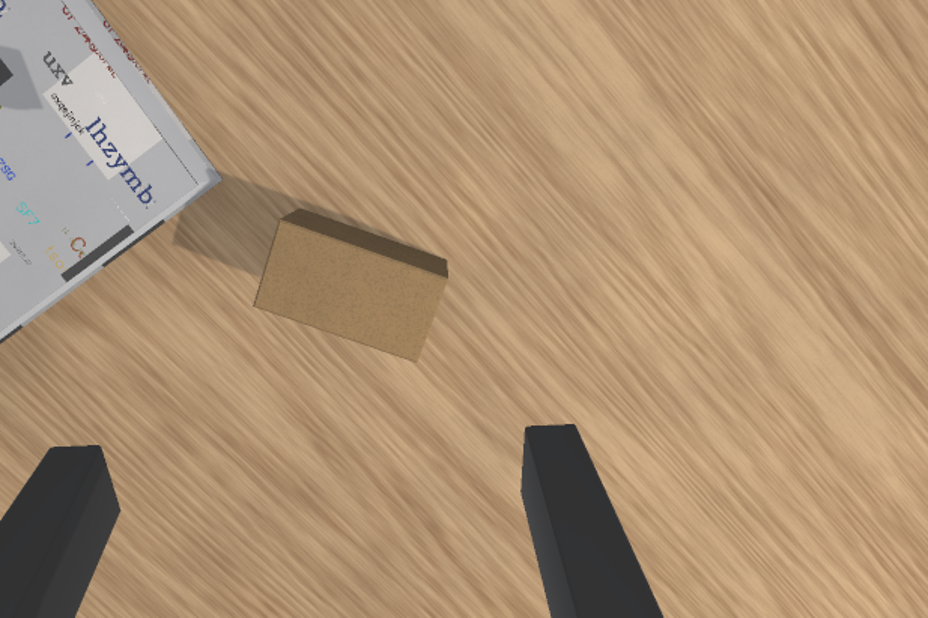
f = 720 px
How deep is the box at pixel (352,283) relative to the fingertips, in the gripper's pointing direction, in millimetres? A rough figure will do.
136 millimetres.
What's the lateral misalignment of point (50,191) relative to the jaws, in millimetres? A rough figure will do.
110 millimetres left.
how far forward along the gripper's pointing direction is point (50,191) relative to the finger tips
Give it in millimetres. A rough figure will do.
161 millimetres.
